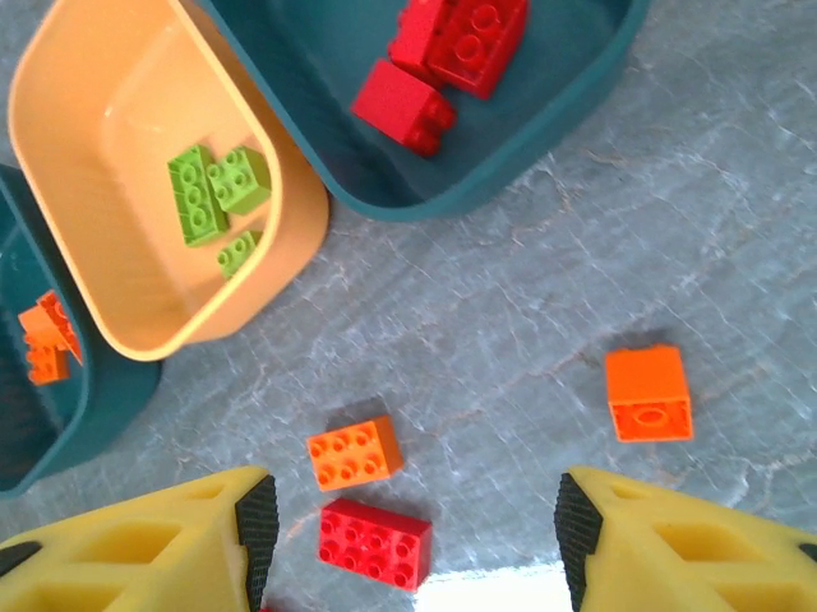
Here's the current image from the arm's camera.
Query: If the robot turned its wrist camera as little as possible so that the orange lego at (647, 394) just slipped out of view, would it turn right or left?
Result: Left
Query: Suppose a sheet of paper hides the photo's left half. Would most of the orange lego at (647, 394) be hidden?
Result: No
